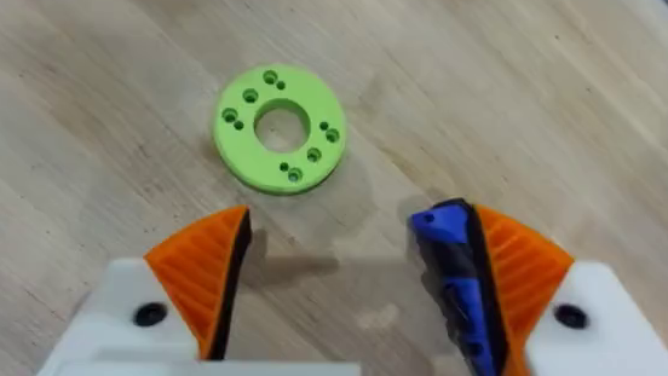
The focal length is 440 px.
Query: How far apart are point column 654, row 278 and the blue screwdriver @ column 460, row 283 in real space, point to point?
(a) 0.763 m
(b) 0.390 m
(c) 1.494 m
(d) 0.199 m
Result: (d) 0.199 m
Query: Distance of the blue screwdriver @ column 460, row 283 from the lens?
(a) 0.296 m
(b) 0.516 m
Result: (a) 0.296 m
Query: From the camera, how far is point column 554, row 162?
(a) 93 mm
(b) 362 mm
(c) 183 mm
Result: (b) 362 mm
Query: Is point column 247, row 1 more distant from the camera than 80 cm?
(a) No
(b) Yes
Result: (a) No
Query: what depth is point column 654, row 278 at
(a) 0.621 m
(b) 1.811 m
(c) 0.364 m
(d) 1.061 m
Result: (c) 0.364 m
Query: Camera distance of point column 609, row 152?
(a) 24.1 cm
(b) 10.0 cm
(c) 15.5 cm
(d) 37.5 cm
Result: (d) 37.5 cm
